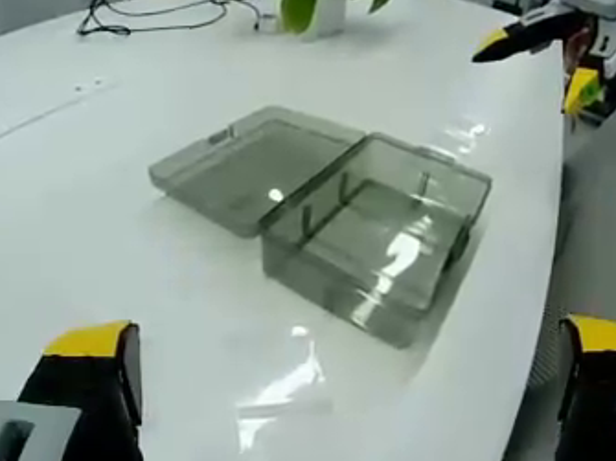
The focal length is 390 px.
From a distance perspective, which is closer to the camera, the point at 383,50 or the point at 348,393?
the point at 348,393

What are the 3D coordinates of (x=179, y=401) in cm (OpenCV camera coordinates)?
(-7.2, 9.7, 19.3)

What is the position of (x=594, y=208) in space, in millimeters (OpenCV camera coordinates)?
(277, -8, 303)

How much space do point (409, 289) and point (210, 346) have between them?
137 mm

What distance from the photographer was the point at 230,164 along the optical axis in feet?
1.040

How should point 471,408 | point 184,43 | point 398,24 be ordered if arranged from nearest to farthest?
point 471,408
point 184,43
point 398,24

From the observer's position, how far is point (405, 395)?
20.6 cm

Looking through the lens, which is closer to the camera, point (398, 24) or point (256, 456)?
point (256, 456)

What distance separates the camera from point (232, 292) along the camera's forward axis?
0.830 feet

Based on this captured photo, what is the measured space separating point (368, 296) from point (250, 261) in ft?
0.322

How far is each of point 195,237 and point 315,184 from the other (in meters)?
0.099

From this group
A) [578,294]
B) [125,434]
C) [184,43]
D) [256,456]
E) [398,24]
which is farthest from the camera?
[398,24]

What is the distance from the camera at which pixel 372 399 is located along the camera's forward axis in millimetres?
204

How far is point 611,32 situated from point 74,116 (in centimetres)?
59.2

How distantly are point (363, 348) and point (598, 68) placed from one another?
299mm

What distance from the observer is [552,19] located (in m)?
0.293

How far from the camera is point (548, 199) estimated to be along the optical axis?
1.157 ft

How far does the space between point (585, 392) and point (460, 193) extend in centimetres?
26.1

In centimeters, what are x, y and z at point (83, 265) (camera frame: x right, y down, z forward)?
(-16.4, 3.3, 25.1)

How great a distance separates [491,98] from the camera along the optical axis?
55.0cm

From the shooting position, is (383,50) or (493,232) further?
(383,50)

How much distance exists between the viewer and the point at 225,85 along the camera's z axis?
489 millimetres

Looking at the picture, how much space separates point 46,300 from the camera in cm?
22.3
